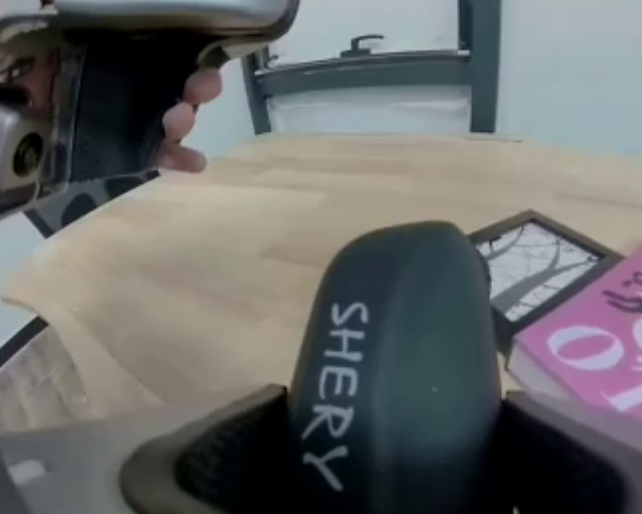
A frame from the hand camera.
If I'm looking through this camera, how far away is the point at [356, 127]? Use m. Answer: 1.086 meters from the camera.
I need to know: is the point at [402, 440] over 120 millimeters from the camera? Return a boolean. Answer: false
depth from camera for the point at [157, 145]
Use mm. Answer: Roughly 131 millimeters.
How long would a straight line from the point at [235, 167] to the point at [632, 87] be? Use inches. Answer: Best guess: 43.6 inches.
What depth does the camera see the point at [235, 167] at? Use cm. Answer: The camera is 62.1 centimeters from the point at [235, 167].
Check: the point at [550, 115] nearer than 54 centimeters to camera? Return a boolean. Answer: false
